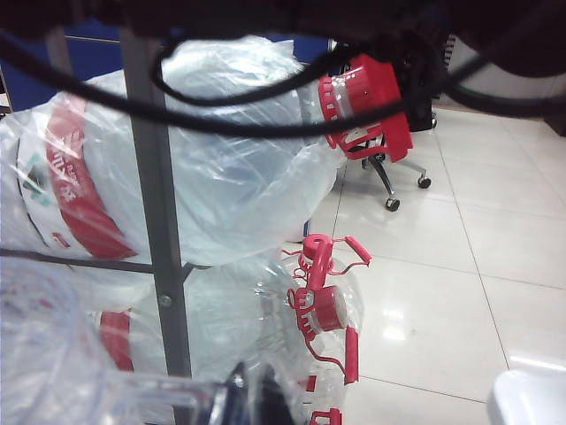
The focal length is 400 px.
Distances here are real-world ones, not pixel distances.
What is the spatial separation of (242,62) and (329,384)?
2.549 ft

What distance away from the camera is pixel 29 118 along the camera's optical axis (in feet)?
1.474

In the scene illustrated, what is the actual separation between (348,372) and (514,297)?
1.137 metres

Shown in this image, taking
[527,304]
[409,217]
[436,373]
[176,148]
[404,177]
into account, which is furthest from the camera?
[404,177]

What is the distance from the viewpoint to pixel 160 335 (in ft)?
1.749

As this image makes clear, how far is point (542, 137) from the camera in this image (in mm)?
2948

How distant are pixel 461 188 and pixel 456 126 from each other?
1.069 meters

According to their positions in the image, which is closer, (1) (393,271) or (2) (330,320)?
(2) (330,320)

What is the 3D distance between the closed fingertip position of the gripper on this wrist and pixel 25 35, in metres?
0.118

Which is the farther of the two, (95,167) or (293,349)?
(293,349)

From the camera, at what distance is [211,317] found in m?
0.522

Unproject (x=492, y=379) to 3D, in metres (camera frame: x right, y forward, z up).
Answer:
(0.579, 1.160, -0.476)

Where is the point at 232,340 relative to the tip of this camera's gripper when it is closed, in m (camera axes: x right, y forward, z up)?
(-0.066, 0.423, -0.125)

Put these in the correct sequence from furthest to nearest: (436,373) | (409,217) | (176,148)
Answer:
1. (409,217)
2. (436,373)
3. (176,148)

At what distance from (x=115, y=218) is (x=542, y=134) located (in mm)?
3373

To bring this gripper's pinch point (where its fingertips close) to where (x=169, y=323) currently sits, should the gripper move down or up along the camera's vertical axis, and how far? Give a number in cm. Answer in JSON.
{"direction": "down", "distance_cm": 7.1}

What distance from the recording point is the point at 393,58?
0.563 feet

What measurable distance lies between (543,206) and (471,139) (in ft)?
2.971

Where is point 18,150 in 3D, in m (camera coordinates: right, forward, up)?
(-0.289, 0.427, 0.066)

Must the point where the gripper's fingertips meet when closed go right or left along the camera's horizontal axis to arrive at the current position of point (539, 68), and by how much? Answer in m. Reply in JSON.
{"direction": "right", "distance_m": 0.099}

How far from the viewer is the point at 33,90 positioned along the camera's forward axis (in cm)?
154.5

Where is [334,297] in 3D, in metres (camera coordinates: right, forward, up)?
(0.061, 0.556, -0.117)

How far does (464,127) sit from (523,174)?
792mm

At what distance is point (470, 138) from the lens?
2832mm

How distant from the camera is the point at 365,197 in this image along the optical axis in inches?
79.44

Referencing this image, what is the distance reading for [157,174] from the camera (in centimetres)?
31.6

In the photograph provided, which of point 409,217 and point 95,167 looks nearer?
point 95,167
